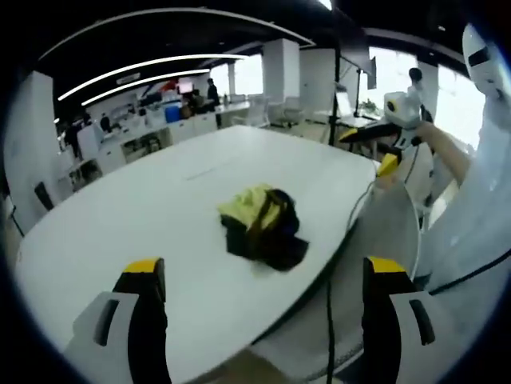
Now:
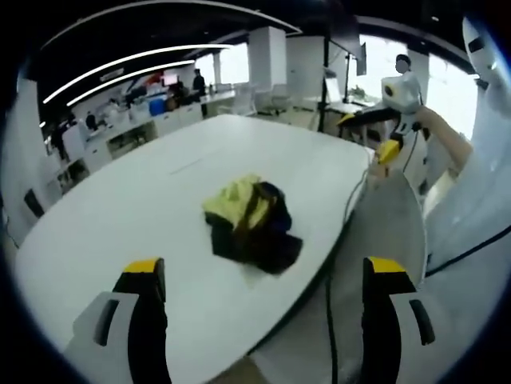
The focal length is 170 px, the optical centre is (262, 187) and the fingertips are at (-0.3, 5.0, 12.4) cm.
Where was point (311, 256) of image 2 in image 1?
[316, 257]
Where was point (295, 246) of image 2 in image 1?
[301, 247]
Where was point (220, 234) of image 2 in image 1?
[234, 235]
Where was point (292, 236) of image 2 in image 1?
[299, 238]
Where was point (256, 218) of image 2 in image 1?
[268, 220]
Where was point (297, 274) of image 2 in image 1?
[302, 272]
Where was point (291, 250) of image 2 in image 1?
[297, 251]
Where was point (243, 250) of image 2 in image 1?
[254, 251]
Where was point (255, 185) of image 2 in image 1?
[268, 191]
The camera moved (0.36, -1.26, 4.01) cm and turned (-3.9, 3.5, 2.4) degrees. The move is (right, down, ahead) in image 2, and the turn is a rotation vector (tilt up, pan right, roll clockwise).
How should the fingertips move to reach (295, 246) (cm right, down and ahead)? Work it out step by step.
In image 1: (301, 247)
Lens distortion: too large to triangulate
Depth ≈ 32.2 cm
Right of the camera ≈ 6.6 cm
Down from the camera ≈ 11.6 cm
Offset = (right, down, depth) - fingertips = (6.6, 11.6, 32.2) - (-0.3, 5.0, 12.4) = (6.9, 6.6, 19.8) cm
Is that point where the fingertips would close? no
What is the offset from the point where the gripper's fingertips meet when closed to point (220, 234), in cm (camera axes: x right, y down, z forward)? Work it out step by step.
In image 1: (234, 235)
Lens distortion: small
Without the rotation = (234, 235) rotated by (3.9, -3.5, -2.4) degrees = (226, 225)
Shift in y = 225 - 234 = -9 px, too small to triangulate
Depth ≈ 33.5 cm
Right of the camera ≈ -8.6 cm
Down from the camera ≈ 9.7 cm
Offset = (right, down, depth) - fingertips = (-8.6, 9.7, 33.5) - (-0.3, 5.0, 12.4) = (-8.3, 4.7, 21.1) cm
Is that point where the fingertips would close? no
